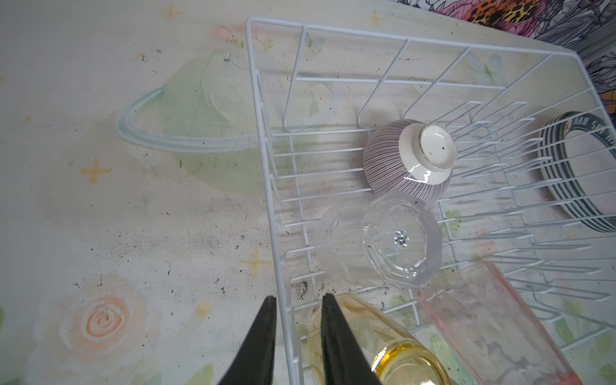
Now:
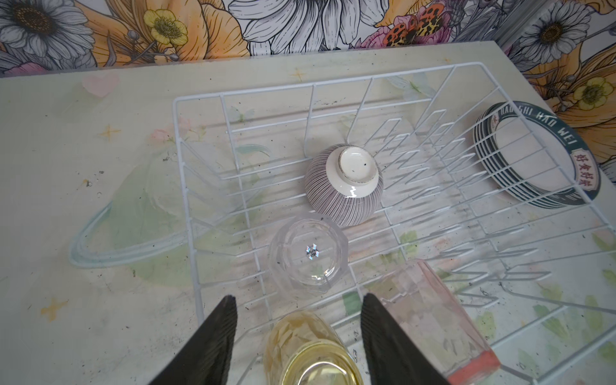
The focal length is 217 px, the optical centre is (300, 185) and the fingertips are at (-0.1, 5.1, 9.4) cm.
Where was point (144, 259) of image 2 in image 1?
[192, 153]
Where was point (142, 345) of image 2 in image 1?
[180, 235]
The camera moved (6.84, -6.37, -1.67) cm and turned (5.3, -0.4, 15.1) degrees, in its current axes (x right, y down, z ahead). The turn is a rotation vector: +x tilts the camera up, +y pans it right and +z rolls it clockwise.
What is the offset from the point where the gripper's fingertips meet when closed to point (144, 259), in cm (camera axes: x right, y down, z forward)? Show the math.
Match in image 1: (192, 153)
Lens distortion: small, but non-square pixels can throw off triangulation
Estimated depth ≈ 26.7 cm
Right of the camera ≈ -19.2 cm
Down from the camera ≈ 8.6 cm
From the fingertips = (right, down, depth) - fingertips = (-19.2, 8.6, 26.7) - (-0.1, 5.1, 9.4) = (-19.1, 3.5, 17.3) cm
Between the fingers? no
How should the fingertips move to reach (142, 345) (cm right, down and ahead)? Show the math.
Match in image 1: (180, 235)
Lens distortion: small, but non-square pixels can throw off triangulation
Estimated depth ≈ 23.5 cm
Right of the camera ≈ -17.1 cm
Down from the camera ≈ 16.3 cm
From the fingertips = (right, down, depth) - fingertips = (-17.1, 16.3, 23.5) - (-0.1, 5.1, 9.4) = (-17.0, 11.2, 14.1) cm
Between the fingers? no
